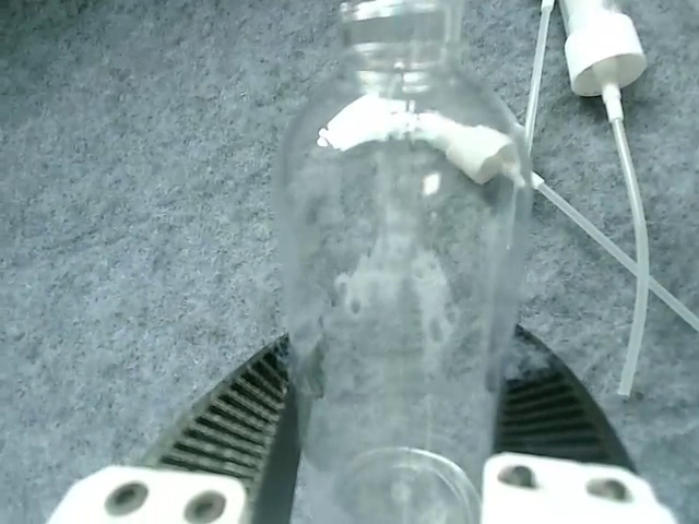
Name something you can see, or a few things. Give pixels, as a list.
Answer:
- clear bottle (404, 250)

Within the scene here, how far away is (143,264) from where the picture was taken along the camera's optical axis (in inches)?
8.58

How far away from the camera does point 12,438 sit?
21.7 cm

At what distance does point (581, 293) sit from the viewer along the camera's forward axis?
16.3 cm

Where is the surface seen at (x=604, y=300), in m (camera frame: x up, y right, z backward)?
(-0.012, 0.083, -0.161)

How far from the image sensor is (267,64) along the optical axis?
225 millimetres

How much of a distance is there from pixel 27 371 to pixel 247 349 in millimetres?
110

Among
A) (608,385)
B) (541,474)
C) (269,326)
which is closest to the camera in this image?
(541,474)

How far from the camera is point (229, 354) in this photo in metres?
0.195

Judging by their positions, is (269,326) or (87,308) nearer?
(269,326)

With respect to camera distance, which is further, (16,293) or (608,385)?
(16,293)

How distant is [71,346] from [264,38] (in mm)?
164

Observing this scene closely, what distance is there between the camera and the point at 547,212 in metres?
0.172

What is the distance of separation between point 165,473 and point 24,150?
24.7 cm

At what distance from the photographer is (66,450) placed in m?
0.207

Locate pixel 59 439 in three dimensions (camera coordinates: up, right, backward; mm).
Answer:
(-74, -123, -209)

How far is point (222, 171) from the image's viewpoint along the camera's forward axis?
0.218 metres

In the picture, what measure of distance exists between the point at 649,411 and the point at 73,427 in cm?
21.6
